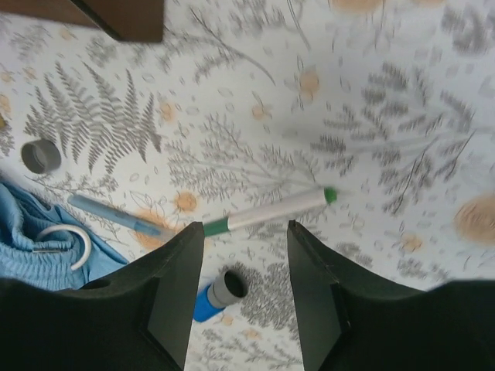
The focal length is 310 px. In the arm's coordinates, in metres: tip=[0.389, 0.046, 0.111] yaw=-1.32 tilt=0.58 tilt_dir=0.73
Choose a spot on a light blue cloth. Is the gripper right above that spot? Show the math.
Light blue cloth: at (47, 270)
Where the gripper would land: (283, 170)
Offset right in the picture ≈ -0.222 m
Offset up in the picture ≈ -0.111 m
Picture right, in the arm's axes = (cos(yaw), sin(yaw)) = (cos(-1.32), sin(-1.32)) = (0.248, -0.969)
Picture up, in the arm's axes = (-sin(yaw), cos(yaw)) = (0.969, 0.248)
Move = offset right × picture right + offset up × picture up = -0.222 × (0.248, -0.969) + (-0.111) × (0.969, 0.248) = (-0.163, 0.188) m
Goal = tip + move = (0.389, 0.046) + (-0.163, 0.188) = (0.226, 0.234) m
Distance to move = √((-0.163)² + 0.188²) = 0.249 m
Lined up (within 0.02 m)? 0.249 ≥ 0.02, so no
